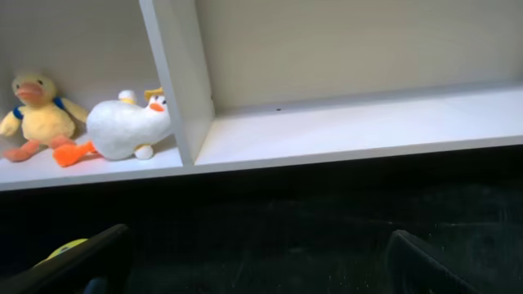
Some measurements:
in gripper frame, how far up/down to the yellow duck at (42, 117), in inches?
2.8 inches down
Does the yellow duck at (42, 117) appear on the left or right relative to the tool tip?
left
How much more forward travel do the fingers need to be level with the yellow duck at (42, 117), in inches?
11.5 inches
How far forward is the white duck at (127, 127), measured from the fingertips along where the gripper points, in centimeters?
22.2 centimeters
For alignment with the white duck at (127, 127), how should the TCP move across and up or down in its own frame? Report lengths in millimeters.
166 millimeters to the left, 57 millimeters down
